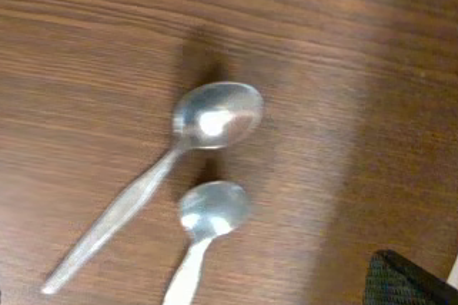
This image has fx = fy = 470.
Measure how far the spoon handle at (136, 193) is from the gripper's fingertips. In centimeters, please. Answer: The spoon handle at (136, 193) lies roughly 11.2 centimeters from the fingertips.
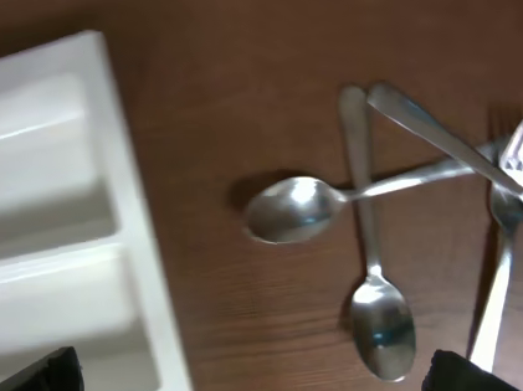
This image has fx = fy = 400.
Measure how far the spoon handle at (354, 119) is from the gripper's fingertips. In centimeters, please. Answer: The spoon handle at (354, 119) lies roughly 20.7 centimeters from the fingertips.
